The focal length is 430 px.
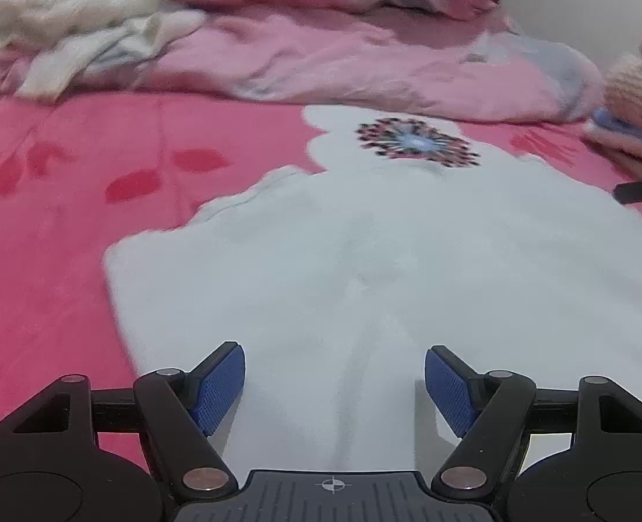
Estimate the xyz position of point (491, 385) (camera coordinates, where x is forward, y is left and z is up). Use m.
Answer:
(0.098, -0.041, -0.031)

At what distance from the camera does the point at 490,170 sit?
1.064 ft

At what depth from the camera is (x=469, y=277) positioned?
0.225 meters

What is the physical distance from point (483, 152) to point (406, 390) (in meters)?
0.367

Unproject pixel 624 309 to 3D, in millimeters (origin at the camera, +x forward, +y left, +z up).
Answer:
(219, -185, -31)

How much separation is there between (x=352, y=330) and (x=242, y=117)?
314mm

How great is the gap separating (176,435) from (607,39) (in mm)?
1838

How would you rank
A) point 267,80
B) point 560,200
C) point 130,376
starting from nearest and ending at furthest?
point 130,376 → point 560,200 → point 267,80

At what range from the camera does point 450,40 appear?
2.026 ft

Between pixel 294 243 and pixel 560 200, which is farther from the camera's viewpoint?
pixel 560 200

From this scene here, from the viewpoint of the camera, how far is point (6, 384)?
0.494 ft

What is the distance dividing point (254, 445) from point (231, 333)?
0.053 m

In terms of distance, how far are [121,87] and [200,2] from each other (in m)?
0.235

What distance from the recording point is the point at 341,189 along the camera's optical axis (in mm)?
256

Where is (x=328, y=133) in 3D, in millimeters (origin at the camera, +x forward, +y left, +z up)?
(428, -8, 129)

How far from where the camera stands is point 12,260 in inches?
8.51

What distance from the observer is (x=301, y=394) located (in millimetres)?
161

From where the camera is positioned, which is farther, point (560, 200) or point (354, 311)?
point (560, 200)

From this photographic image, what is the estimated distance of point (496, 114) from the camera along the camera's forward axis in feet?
1.771

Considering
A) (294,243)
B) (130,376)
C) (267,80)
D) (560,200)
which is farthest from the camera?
(267,80)

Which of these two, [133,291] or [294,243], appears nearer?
[133,291]

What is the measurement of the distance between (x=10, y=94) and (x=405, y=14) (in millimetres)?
611

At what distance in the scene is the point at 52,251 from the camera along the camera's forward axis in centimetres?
22.9
